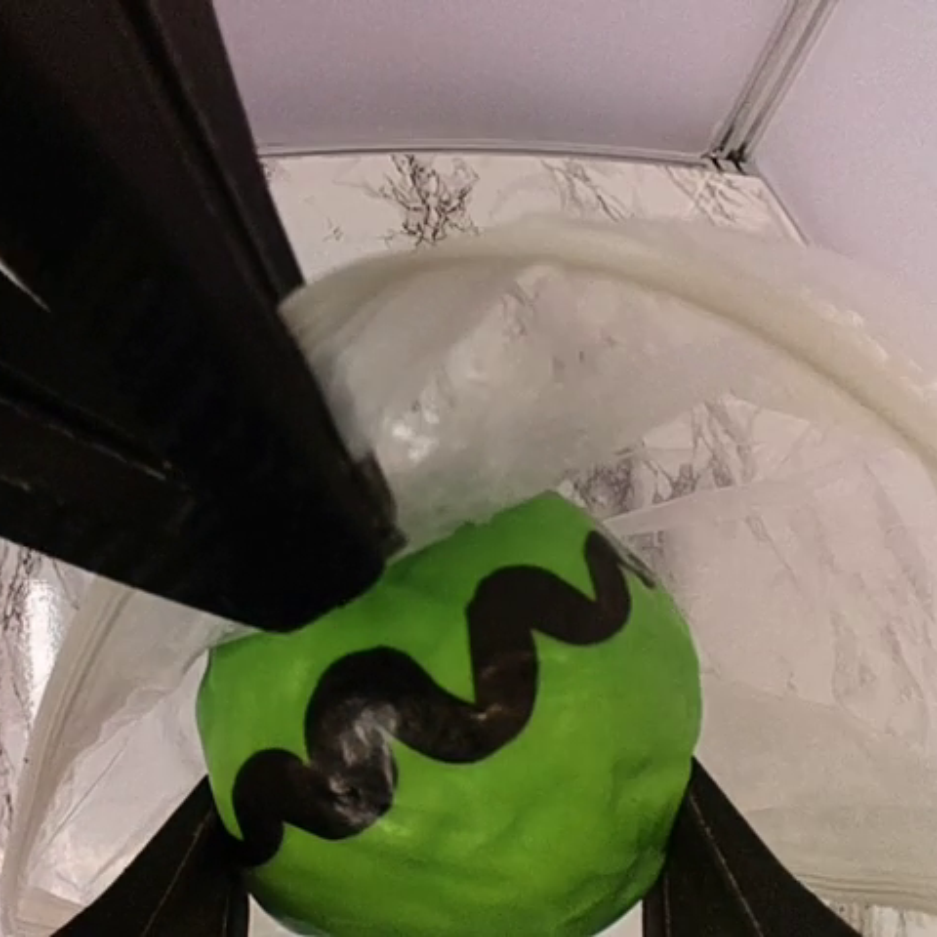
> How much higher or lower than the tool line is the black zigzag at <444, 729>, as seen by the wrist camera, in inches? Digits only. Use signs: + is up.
1.3
